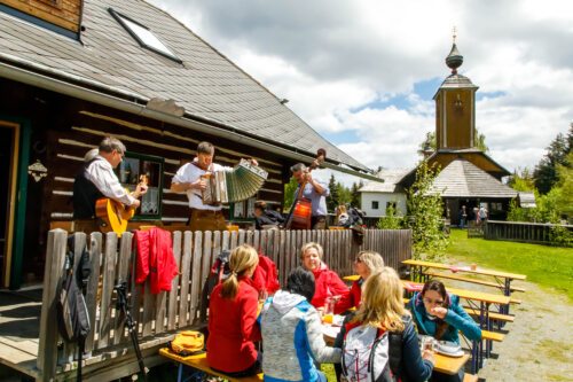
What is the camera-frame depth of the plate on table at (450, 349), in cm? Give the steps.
Opposite edges: (432, 345), (464, 352)
Physical span across the view ≈ 29.3 cm
Span in the image = √((464 - 432)² + (352 - 345)²) = 33 px
Focal length ≈ 410 px
Depth = focal length × physical span / span in the image = 410 × 29.3 / 33 = 364.0 cm
